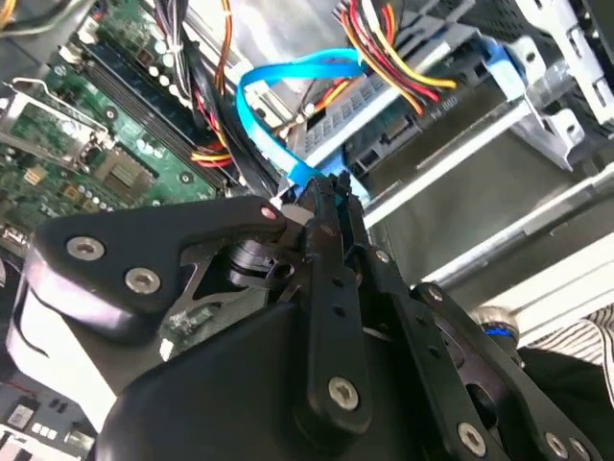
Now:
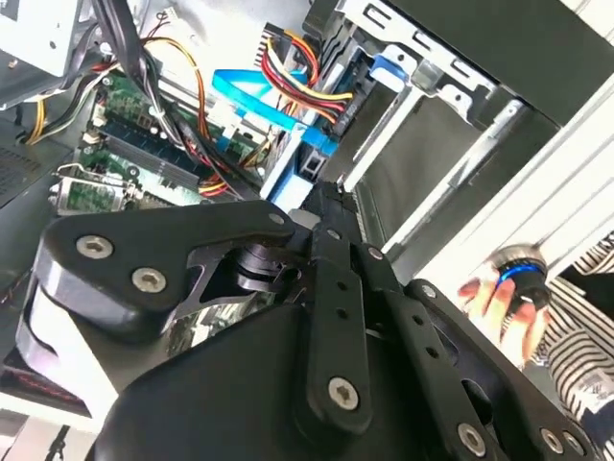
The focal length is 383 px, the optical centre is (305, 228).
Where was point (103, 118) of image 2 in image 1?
[93, 36]
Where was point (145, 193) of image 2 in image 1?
[117, 144]
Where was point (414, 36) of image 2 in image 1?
[569, 32]
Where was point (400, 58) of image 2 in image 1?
[529, 57]
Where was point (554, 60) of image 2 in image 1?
out of view
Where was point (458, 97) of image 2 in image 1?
[570, 128]
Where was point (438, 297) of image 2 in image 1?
on the gripper
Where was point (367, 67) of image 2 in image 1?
[480, 58]
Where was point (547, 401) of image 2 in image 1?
on the gripper
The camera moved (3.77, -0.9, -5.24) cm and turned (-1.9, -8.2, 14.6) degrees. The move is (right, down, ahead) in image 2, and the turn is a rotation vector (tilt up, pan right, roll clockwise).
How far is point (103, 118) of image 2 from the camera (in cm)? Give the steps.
Same point in image 1: (93, 36)
Lens distortion: small
Without the rotation = (93, 36) rotated by (1.9, 8.2, -14.6) degrees = (117, 85)
Parallax in y = 85 - 118 = -33 px
Pixels from centre = 85 - 228 = -143 px
Depth = (focal length * move down - pixels from centre * move ahead) / parallax = (383 * (-0.9) - (-143) * (-5.24)) / (-33) = (-344.7 - 749.32) / (-33) = -1094.02 / (-33) = 33.2 cm
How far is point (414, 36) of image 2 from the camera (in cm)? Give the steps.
Same point in image 1: (569, 32)
Lens distortion: small
Without the rotation = (569, 32) rotated by (1.9, 8.2, -14.6) degrees = (595, -84)
Parallax in x = 595 - 414 = 181 px
Pixels from centre = 595 - 305 = 290 px
Depth = (focal length * move right - pixels from centre * move ahead) / parallax = (383 * 3.77 - 290 * (-5.24)) / 181 = (1443.91 - (-1519.6)) / 181 = 2963.51 / 181 = 16.4 cm
